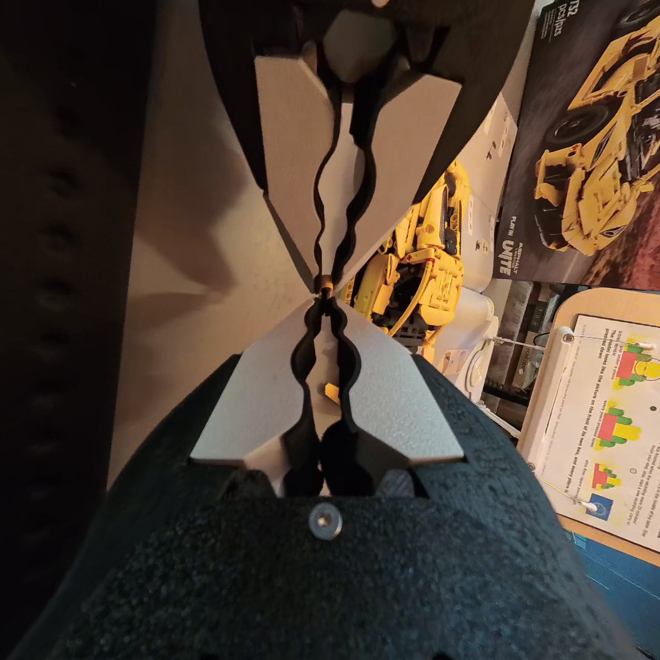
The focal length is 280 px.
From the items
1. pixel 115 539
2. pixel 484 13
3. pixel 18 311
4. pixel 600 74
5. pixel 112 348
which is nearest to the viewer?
pixel 115 539

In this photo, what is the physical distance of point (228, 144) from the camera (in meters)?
0.163

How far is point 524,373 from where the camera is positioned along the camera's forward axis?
11.184 feet

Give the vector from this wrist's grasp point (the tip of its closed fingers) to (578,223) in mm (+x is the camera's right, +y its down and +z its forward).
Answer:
(362, -139, 250)

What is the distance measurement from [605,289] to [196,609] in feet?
1.726

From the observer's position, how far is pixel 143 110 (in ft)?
0.425

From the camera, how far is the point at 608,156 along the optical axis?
0.373 meters

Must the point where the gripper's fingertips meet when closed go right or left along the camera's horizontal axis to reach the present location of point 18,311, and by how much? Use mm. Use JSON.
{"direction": "left", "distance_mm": 120}

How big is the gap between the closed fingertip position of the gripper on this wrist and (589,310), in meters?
0.426

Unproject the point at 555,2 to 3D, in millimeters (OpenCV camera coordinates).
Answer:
(315, -457, 387)

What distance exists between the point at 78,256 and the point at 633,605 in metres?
4.715

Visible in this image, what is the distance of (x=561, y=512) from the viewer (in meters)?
0.396

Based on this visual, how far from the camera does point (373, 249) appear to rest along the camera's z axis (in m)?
0.136

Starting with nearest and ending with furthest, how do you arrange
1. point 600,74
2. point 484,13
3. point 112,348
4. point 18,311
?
point 484,13 < point 18,311 < point 112,348 < point 600,74

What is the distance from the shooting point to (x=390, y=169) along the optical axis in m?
0.106

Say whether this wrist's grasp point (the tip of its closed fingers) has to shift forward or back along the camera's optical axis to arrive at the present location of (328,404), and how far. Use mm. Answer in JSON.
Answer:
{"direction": "forward", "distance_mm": 124}

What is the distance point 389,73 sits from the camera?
0.315 feet

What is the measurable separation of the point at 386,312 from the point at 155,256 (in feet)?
0.573

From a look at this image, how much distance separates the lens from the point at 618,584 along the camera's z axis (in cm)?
274.8

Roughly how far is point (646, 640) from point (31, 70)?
475.7 cm

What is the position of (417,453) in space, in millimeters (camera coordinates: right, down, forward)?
(20, 29, 64)

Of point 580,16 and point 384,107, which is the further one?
point 580,16

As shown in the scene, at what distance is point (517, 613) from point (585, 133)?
57.1 centimetres

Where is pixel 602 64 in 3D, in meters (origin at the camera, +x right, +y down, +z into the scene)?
(0.359, -0.350, 0.365)

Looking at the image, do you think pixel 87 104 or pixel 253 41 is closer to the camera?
pixel 253 41

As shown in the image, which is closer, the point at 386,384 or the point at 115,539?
the point at 115,539

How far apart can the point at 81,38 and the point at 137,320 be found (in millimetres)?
115
